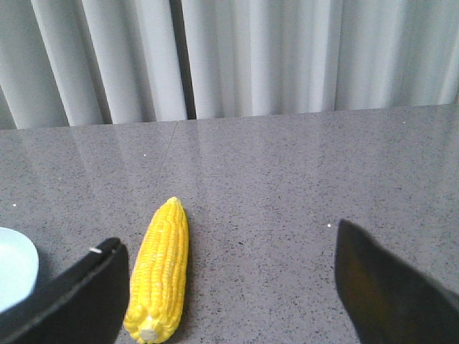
1. What is the position of the corn relative to the gripper's fingertip point, as x, y, z in cm with camera axes x right, y down, z forward?
(-6.2, 9.1, 16.6)
